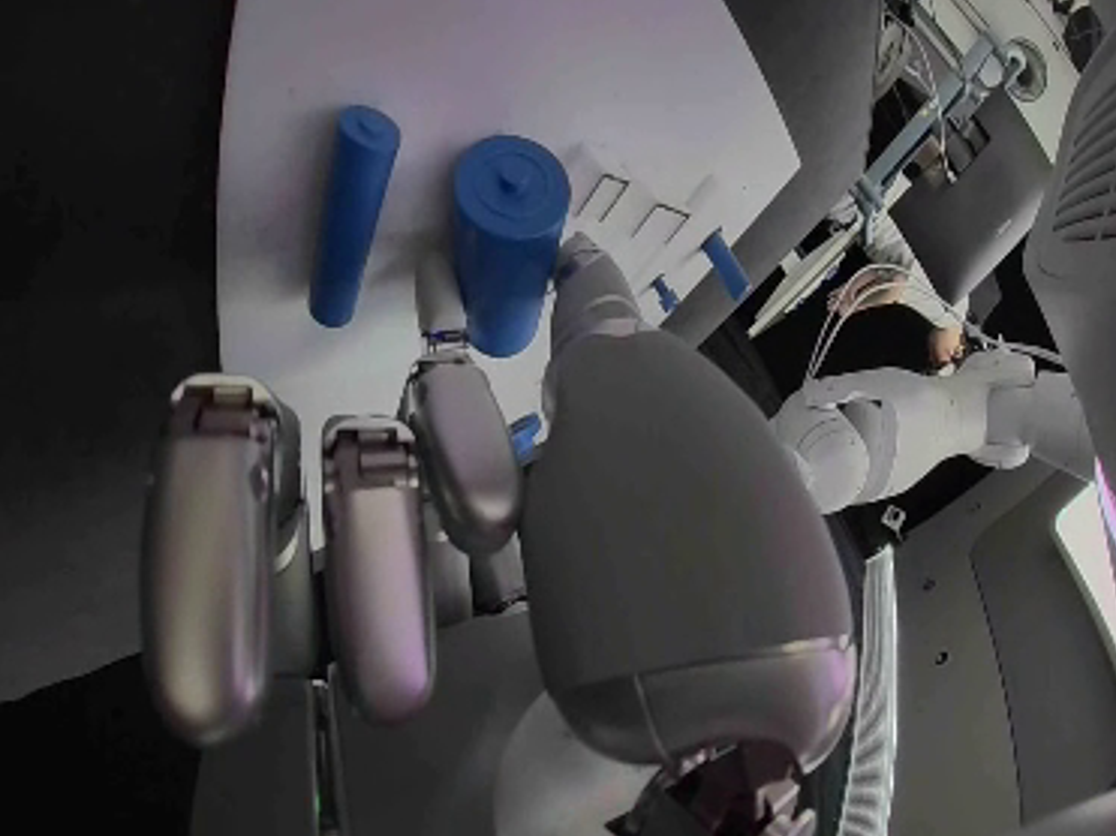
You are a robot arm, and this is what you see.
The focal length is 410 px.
Q1. What is the longest measurement of the slimmer blue rod?
A1. I make the slimmer blue rod about 2.0 inches.

Q2. Distance of the slimmer blue rod from the lens?
A2. Maybe 3.3 inches.

